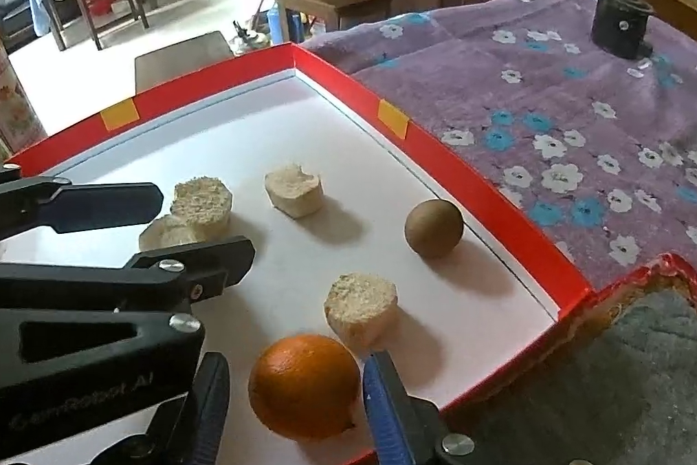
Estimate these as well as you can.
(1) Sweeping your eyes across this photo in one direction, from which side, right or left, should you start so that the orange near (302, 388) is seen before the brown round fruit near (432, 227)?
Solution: Left
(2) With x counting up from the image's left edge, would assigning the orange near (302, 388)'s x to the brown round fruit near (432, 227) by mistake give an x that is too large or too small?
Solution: Too small
